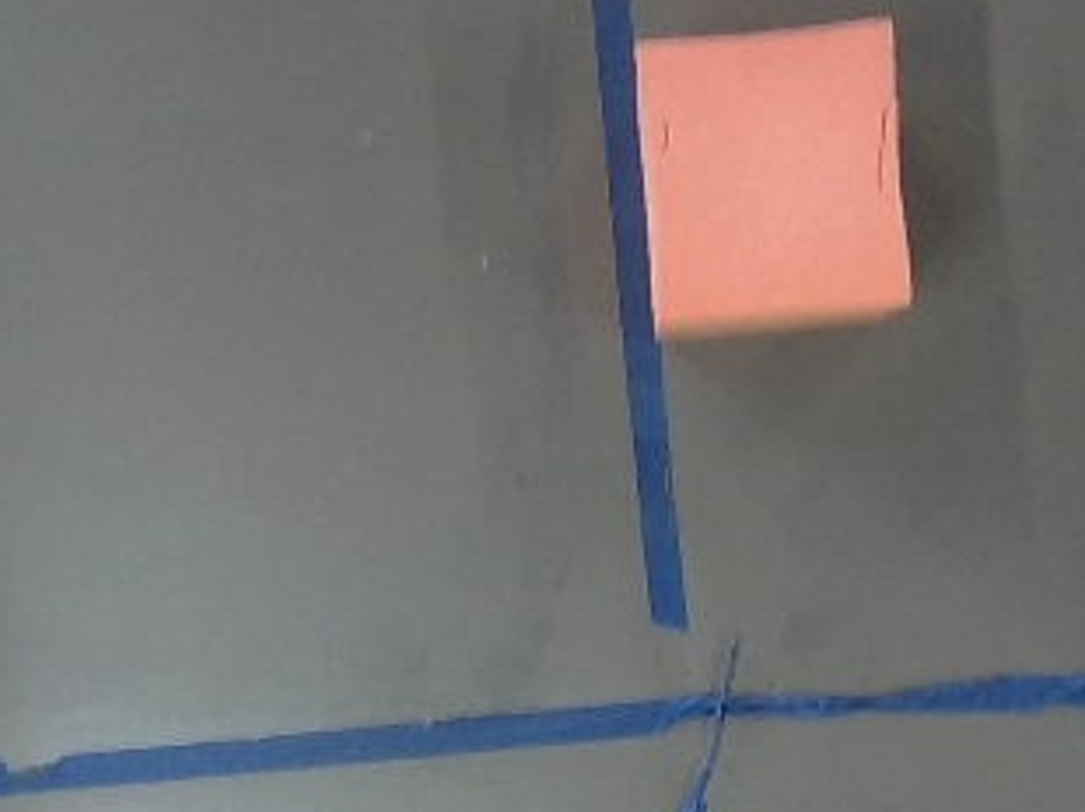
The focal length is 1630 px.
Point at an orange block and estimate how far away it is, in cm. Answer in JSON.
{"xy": [771, 131], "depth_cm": 37.8}
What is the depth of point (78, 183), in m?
0.441
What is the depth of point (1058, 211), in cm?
43.0
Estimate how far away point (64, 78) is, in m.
0.437
